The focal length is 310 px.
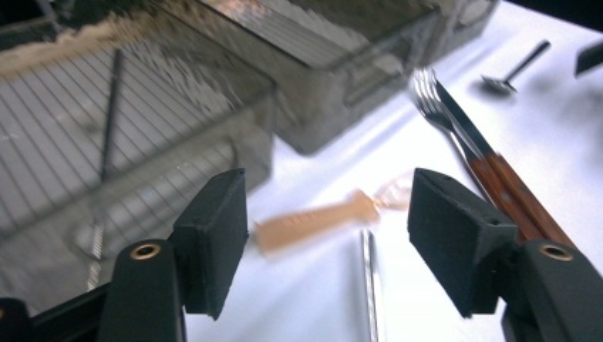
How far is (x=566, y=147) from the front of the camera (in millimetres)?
277

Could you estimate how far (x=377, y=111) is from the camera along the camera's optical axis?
0.930ft

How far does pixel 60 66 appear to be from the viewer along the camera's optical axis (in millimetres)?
282

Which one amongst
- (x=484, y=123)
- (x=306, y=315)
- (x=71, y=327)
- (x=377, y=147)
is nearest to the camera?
(x=71, y=327)

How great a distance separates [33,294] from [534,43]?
52.9cm

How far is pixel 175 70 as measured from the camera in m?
0.25

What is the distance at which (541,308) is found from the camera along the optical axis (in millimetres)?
55

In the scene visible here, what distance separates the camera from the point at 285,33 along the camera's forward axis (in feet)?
1.15

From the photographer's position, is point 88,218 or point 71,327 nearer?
point 71,327

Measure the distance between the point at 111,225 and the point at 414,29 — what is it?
235mm

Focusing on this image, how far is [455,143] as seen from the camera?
0.853ft

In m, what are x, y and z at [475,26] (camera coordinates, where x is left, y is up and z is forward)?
(-0.201, 0.167, 0.354)

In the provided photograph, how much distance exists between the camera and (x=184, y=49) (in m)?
0.22

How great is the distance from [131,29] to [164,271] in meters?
0.29

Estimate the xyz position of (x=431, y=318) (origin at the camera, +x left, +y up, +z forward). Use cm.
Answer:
(-7.4, -8.4, 17.4)

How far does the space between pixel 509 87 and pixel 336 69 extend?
227 millimetres

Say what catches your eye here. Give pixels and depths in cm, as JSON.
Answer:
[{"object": "tan plastic spoon", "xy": [317, 217], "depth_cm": 19.2}]

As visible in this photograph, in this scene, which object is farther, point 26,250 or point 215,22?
point 215,22
